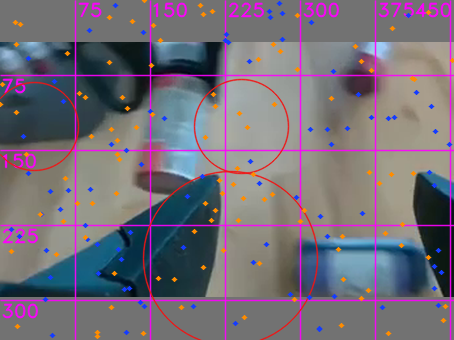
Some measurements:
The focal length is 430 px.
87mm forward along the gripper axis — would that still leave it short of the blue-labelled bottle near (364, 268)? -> yes
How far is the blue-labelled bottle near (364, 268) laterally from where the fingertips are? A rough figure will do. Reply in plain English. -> Roughly 36mm to the right for the blue-labelled bottle near (364, 268).
